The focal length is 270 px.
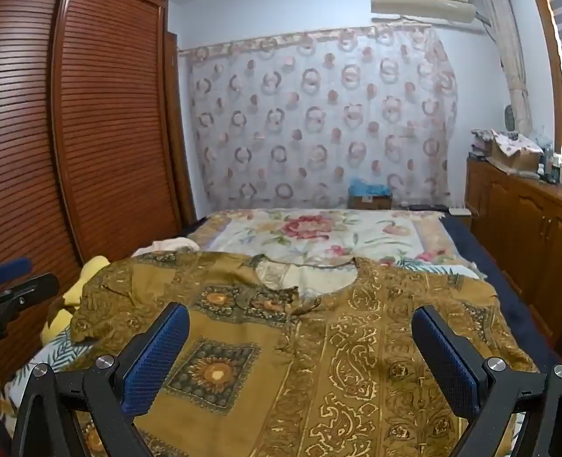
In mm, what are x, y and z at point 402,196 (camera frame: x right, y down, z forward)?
(998, -267, 2054)

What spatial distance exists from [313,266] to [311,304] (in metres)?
0.122

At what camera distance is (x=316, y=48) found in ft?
5.906

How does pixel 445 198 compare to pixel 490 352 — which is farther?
pixel 445 198

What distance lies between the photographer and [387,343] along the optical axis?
0.266m

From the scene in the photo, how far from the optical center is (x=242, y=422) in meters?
0.206

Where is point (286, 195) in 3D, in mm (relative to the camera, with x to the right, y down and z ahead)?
(47, -283, 2307)

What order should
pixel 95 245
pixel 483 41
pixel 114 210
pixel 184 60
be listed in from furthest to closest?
pixel 184 60 > pixel 483 41 > pixel 114 210 > pixel 95 245

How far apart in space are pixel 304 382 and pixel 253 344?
84mm

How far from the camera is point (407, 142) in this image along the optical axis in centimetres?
189.7

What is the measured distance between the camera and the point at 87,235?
2.824ft

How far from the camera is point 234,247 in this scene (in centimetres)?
123.7

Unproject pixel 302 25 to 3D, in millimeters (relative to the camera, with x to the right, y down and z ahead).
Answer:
(145, -1662, 1745)

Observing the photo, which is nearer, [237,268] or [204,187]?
[237,268]

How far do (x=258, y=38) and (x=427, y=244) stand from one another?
2.032m

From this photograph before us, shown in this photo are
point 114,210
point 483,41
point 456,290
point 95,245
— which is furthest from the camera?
point 483,41

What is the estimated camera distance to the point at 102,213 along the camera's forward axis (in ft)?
3.091

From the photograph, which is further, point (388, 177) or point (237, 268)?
point (388, 177)

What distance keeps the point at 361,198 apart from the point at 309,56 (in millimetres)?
1219

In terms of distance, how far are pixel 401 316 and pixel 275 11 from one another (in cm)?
242.7

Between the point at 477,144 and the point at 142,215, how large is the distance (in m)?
2.322

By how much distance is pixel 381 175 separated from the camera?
205.5cm

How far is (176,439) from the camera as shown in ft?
0.602
